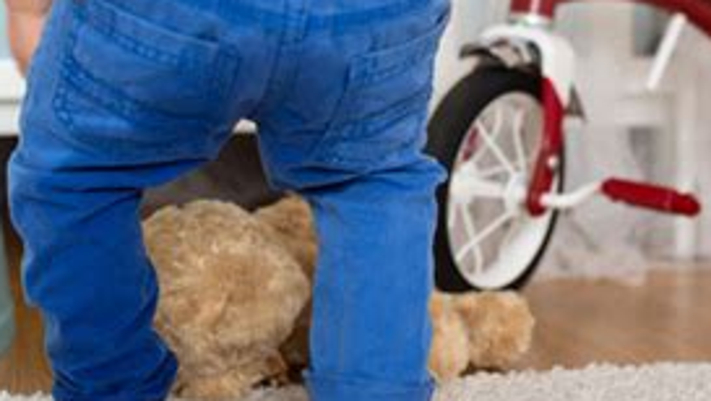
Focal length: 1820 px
Prompt: Estimate how far from the lens the tricycle wheel near [488, 180] is. Measure in m.
Response: 1.97

Prompt: Give an estimate of the distance between the spot at [279, 9] and the tricycle wheel near [488, 180]. Measure in m.
Response: 0.79

Prompt: the depth at the overall pocket near [139, 84]? Measure in m.
Response: 1.26

Prompt: Not the pixel distance, the real one: how far is the brown teddy bear near [269, 303] from the overall pocket near [139, 84]? Measure in m.
Response: 0.32

Prompt: Which is the far one, the spot at [95, 14] or the brown teddy bear near [269, 303]?
Response: brown teddy bear near [269, 303]

Prompt: How far does the camera sit from the spot at [279, 9]? Measure in m.
Response: 1.23

Prompt: Tell me the distance between the spot at [134, 162] and the spot at [95, 14]. Measure in m.
Response: 0.12

Prompt: Tell me the distance from the camera to the spot at [407, 209]. Measure in m.
Response: 1.36

